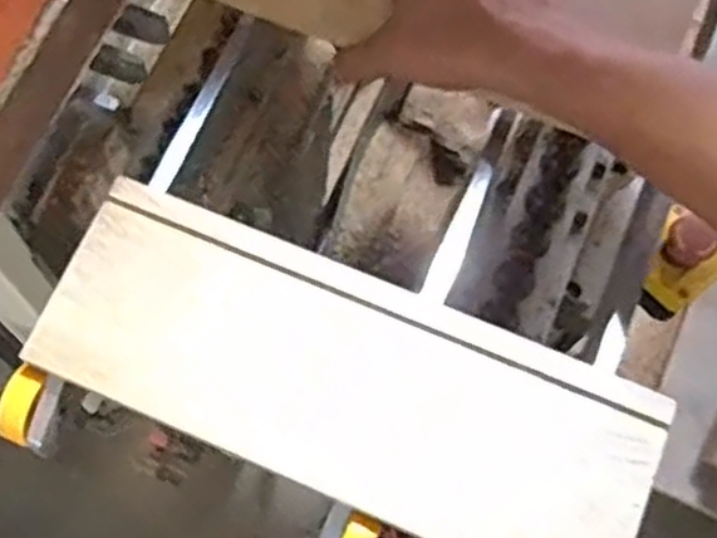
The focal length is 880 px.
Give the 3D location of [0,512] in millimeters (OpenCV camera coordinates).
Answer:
(-580, 394, 1362)

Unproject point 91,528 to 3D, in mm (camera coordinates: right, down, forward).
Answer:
(-419, 407, 1331)

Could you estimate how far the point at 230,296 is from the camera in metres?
0.467

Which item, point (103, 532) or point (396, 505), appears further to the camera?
point (103, 532)

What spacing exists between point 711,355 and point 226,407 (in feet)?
2.792

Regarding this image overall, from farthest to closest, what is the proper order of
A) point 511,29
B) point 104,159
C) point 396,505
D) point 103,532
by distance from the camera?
point 103,532 → point 104,159 → point 511,29 → point 396,505

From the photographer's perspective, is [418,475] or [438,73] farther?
[438,73]

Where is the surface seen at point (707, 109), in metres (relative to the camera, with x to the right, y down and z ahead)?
(0.157, -0.071, 0.426)

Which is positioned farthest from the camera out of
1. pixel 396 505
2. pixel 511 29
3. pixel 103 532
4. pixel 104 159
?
pixel 103 532

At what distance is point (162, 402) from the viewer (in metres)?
0.444

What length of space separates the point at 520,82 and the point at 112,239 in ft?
0.780

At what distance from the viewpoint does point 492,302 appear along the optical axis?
46.9 cm

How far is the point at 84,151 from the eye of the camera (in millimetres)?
842

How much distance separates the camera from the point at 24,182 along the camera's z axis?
49.5cm

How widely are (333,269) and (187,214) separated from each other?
3.38 inches

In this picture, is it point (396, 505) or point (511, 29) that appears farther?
point (511, 29)

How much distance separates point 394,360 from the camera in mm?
461

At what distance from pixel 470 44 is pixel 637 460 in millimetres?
240

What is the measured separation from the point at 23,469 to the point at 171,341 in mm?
1047

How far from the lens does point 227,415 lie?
0.446 metres

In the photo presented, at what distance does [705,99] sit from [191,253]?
26.0 cm

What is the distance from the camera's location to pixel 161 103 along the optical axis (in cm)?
70.9

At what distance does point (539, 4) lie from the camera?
0.492 m
